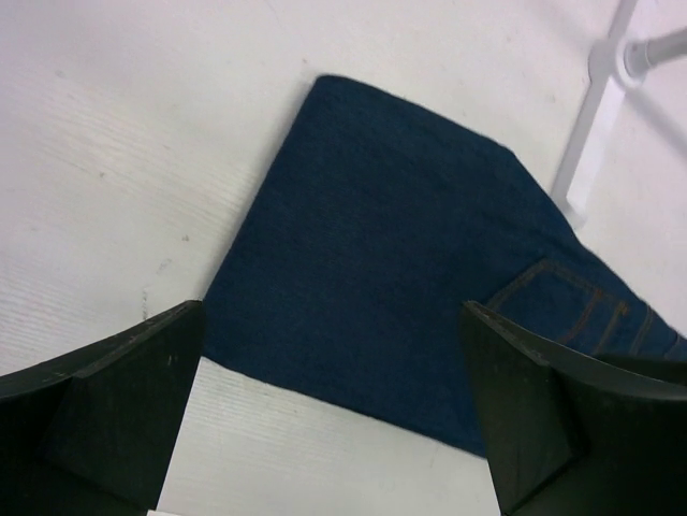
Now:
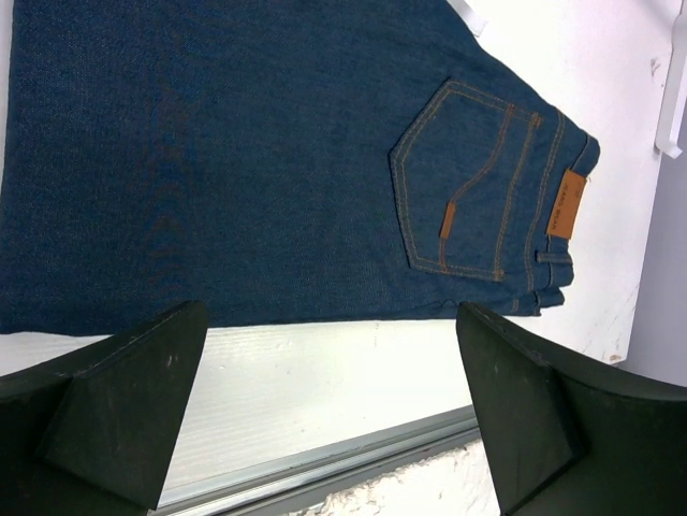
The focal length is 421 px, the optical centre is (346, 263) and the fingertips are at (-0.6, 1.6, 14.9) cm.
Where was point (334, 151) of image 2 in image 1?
[438, 290]
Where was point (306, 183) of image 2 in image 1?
[411, 309]
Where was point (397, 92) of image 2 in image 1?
[498, 259]
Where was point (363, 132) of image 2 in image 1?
[464, 282]
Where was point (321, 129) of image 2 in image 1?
[432, 272]
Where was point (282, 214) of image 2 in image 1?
[387, 327]
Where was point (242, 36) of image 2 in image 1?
[394, 199]
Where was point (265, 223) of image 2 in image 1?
[372, 330]
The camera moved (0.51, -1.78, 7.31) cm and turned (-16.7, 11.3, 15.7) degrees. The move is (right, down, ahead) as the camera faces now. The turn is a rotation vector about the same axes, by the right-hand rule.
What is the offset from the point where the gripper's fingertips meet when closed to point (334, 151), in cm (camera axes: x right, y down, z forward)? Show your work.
Same point in image 1: (438, 290)
Lens distortion: small
With the camera's turn undone = (438, 290) rotated by (16.7, -11.3, -15.7) degrees = (342, 153)
Shift in x = 342 - 334 = 8 px, too small to triangulate
Estimated depth: about 27.4 cm
Right of the camera = (x - centre x) * depth / focal length = (334 - 346) * 27.4 / 421 = -0.8 cm
Down from the camera = (y - centre y) * depth / focal length = (151 - 263) * 27.4 / 421 = -7.3 cm
From the fingertips = (right, down, depth) - fingertips = (-0.8, -7.3, 27.4) - (-0.6, 1.6, 14.9) = (-0.2, -8.9, 12.5) cm
Would closing now pinch that exact spot? no
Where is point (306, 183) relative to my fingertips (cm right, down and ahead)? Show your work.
Same point in image 1: (411, 309)
Lens distortion: small, but there's too little parallax to triangulate reliably
Estimated depth: about 26.4 cm
Right of the camera = (x - centre x) * depth / focal length = (306 - 346) * 26.4 / 421 = -2.5 cm
Down from the camera = (y - centre y) * depth / focal length = (183 - 263) * 26.4 / 421 = -5.0 cm
From the fingertips = (right, down, depth) - fingertips = (-2.5, -5.0, 26.4) - (-0.6, 1.6, 14.9) = (-1.9, -6.6, 11.5) cm
Would closing now pinch that exact spot? no
